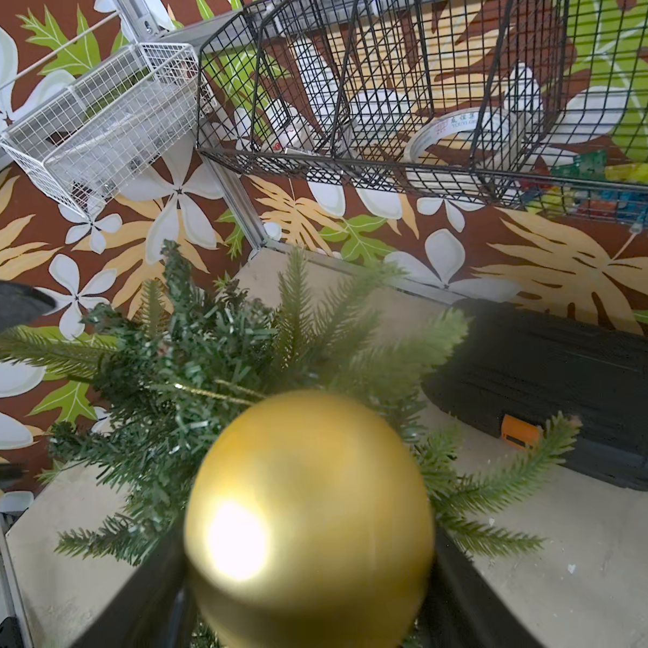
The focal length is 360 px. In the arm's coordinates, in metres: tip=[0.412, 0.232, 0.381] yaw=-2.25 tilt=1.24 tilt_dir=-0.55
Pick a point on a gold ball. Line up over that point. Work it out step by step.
Gold ball: at (309, 517)
Going straight down, the gripper lands at: (305, 530)
Offset right in the image: about 0.012 m
Offset up in the image: about -0.007 m (measured in the arm's xy plane; from this camera angle, the point appears above the landing spot)
Image right, in the arm's axes = (cos(yaw), sin(yaw)) = (cos(-2.25), sin(-2.25)) = (-0.628, -0.778)
Image up, in the arm's axes = (-sin(yaw), cos(yaw)) = (0.778, -0.628)
Move = offset right * image right + offset up * image up = 0.012 * (-0.628, -0.778) + (-0.007) * (0.778, -0.628) = (-0.013, -0.005) m
Target = tip + move = (0.412, 0.232) + (-0.013, -0.005) = (0.399, 0.227) m
Length of the move = sqrt((-0.013)^2 + (-0.005)^2) = 0.014 m
Lined up to begin with (within 0.02 m)? 0.014 < 0.02, so yes
